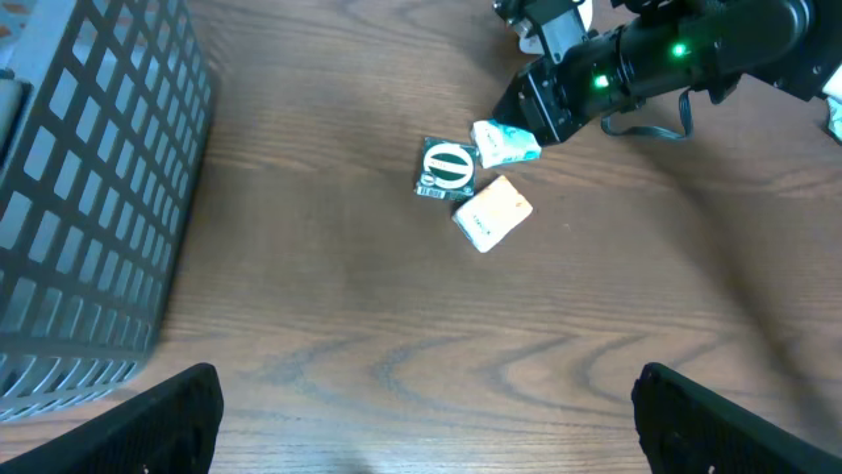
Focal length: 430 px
### State the distance between the gripper fingertips and the teal packet at (445,183).
A. 11.2cm B. 20.8cm C. 38.8cm D. 72.5cm
C

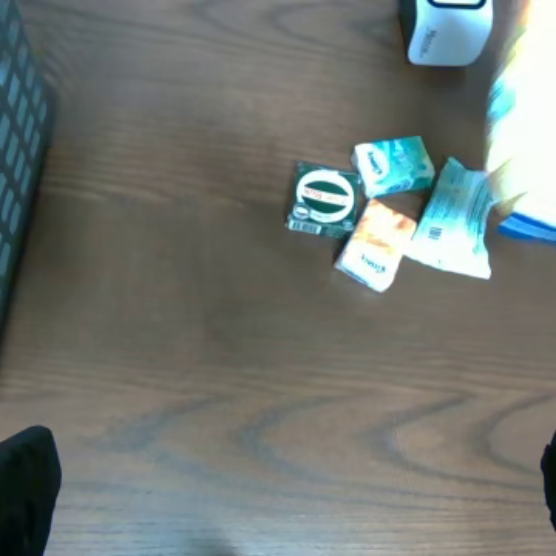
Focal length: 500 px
### State the distance between the gripper fingertips and the teal packet at (391,161).
A. 76.8cm B. 14.2cm C. 43.8cm D. 24.9cm
C

